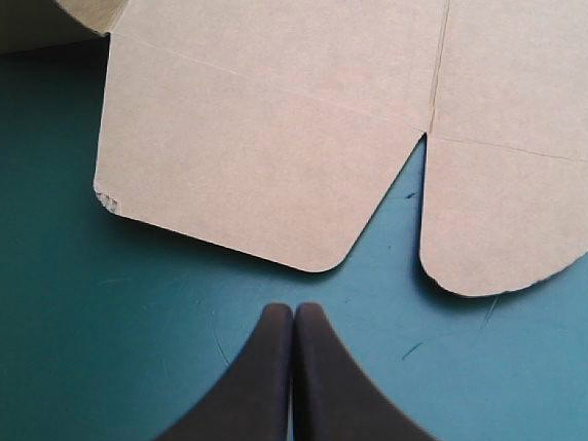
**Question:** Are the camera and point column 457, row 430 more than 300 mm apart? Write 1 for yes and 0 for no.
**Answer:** 0

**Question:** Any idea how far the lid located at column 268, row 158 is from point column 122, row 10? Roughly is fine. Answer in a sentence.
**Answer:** It comes to 139 mm.

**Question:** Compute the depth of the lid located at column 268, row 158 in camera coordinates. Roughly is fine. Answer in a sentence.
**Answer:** The depth is 272 mm.

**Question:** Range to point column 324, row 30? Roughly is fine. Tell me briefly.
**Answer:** Looks like 318 mm.

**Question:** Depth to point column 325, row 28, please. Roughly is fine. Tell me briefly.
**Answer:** Around 319 mm.

